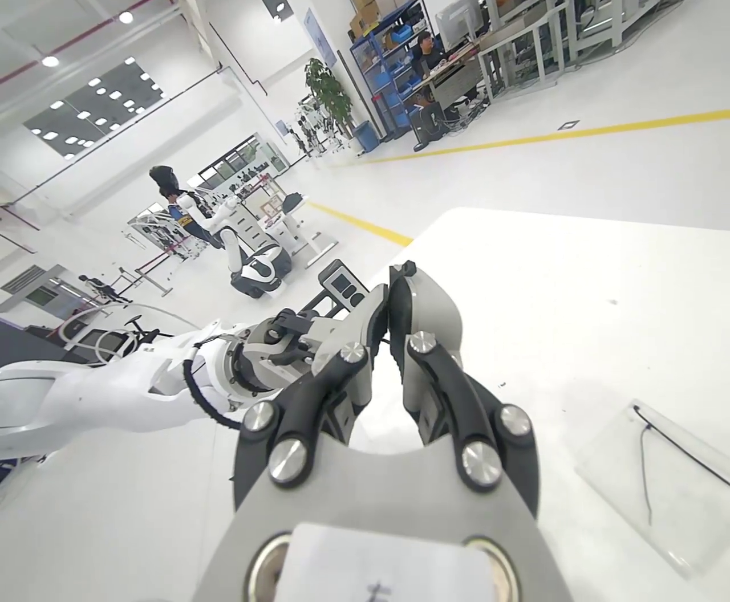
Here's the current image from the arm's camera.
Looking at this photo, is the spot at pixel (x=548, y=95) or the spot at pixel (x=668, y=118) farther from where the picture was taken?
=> the spot at pixel (x=548, y=95)
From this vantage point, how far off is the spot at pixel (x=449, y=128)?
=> approx. 3.61 m
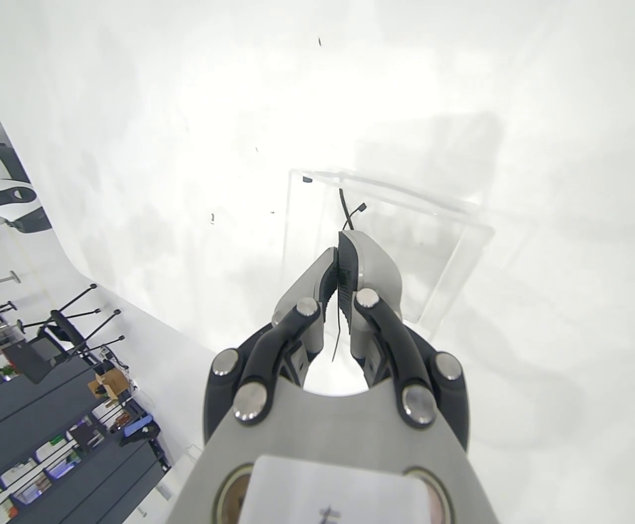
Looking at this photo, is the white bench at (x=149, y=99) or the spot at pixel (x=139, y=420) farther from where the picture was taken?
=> the spot at pixel (x=139, y=420)
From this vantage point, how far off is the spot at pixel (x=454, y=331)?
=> approx. 0.14 m
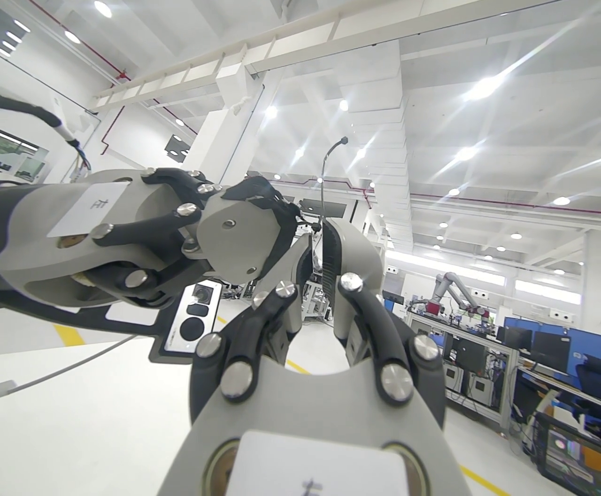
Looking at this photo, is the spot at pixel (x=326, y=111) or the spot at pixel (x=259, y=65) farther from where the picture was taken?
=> the spot at pixel (x=326, y=111)
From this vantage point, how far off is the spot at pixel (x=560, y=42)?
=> approx. 2.01 m
